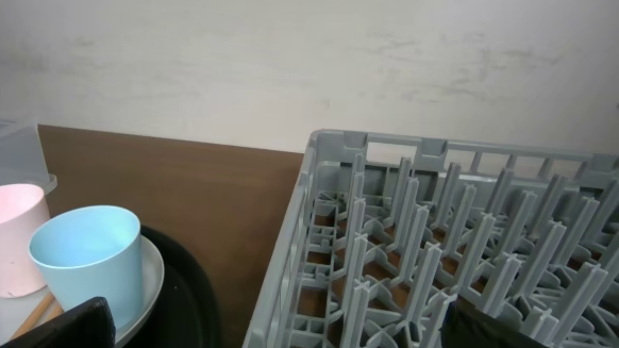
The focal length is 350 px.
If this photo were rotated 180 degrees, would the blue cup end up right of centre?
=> yes
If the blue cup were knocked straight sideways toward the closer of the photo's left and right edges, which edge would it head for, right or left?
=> left
